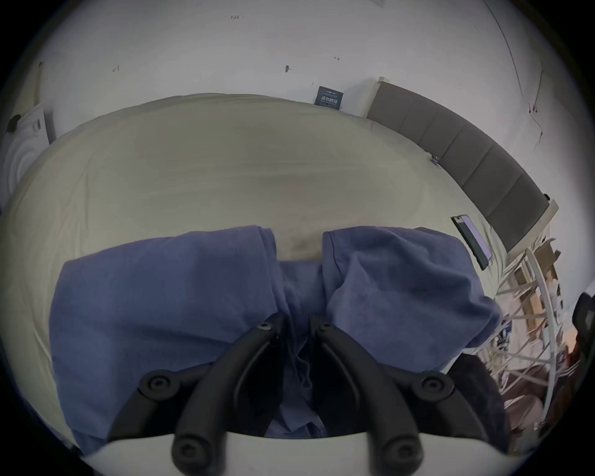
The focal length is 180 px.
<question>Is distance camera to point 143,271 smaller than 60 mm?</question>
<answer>no</answer>
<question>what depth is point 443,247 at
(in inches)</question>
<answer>5.5 in</answer>
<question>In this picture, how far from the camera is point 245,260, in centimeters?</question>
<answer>10.6 cm</answer>
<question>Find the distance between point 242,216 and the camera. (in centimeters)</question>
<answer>16.1 cm</answer>
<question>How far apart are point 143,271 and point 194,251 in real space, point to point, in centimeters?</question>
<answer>3.9 cm</answer>
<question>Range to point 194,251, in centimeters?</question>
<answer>9.8 cm</answer>
